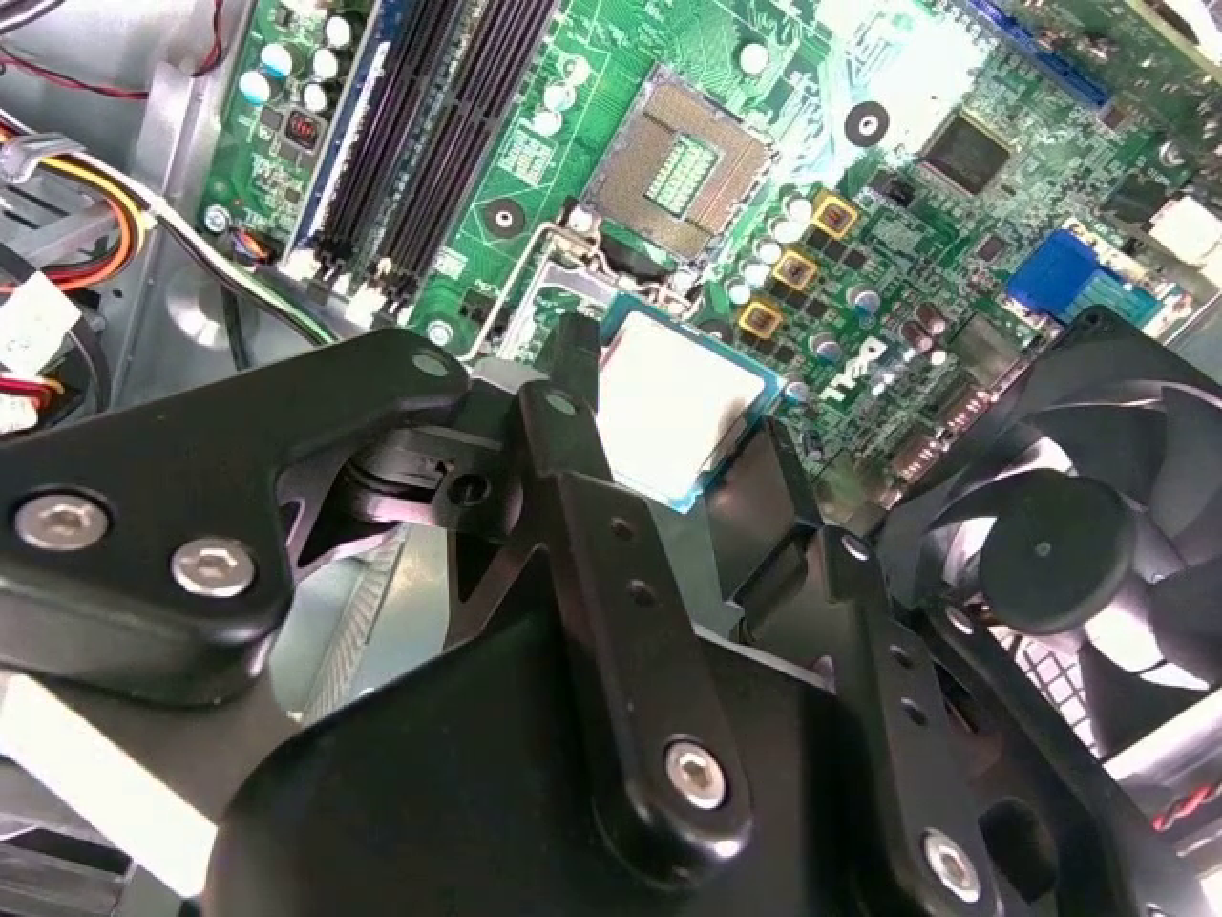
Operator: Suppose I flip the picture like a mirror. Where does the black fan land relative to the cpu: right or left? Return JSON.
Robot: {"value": "left"}
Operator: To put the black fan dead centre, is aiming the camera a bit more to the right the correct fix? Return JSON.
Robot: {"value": "yes"}
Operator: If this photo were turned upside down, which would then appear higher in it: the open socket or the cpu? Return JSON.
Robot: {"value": "the cpu"}
